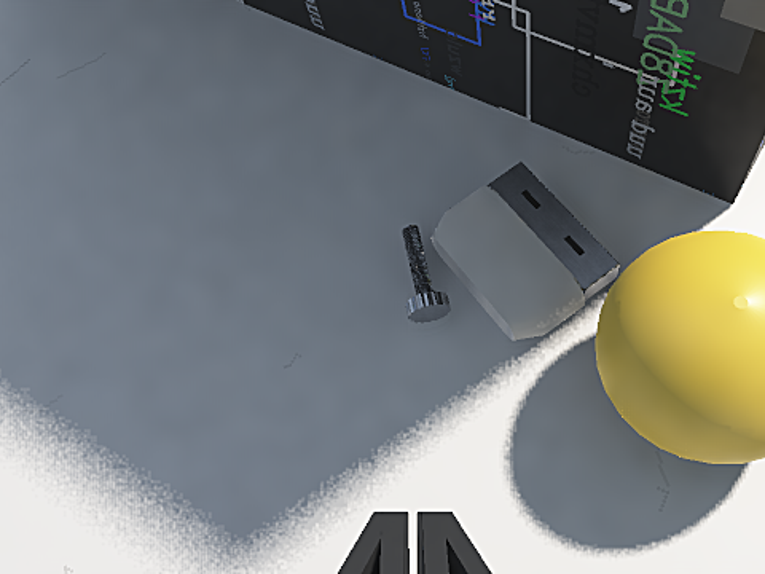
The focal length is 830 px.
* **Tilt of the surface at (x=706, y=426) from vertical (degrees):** 28
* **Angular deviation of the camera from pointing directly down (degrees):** 25
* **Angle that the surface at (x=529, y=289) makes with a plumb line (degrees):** 90
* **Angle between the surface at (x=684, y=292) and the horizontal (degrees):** 23
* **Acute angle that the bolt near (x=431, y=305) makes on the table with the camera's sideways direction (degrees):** 79
